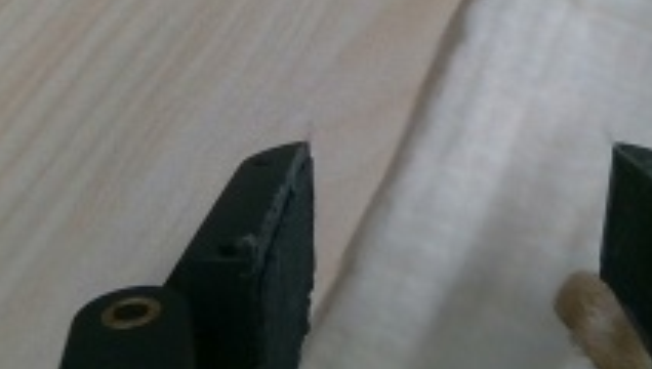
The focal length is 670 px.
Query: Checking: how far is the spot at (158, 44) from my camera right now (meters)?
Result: From the lens, the spot at (158, 44) is about 0.151 meters away.
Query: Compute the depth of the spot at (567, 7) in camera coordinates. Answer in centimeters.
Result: The spot at (567, 7) has a depth from the camera of 15.4 centimeters.
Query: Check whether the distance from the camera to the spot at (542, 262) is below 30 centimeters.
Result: Yes
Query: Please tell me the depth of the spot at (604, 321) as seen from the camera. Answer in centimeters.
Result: The distance from the camera to the spot at (604, 321) is 12.4 centimeters.
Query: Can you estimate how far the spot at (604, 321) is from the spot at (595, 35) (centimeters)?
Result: The estimated distance from the spot at (604, 321) to the spot at (595, 35) is 6.8 centimeters.
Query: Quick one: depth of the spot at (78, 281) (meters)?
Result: The spot at (78, 281) lies at roughly 0.131 meters from the camera.
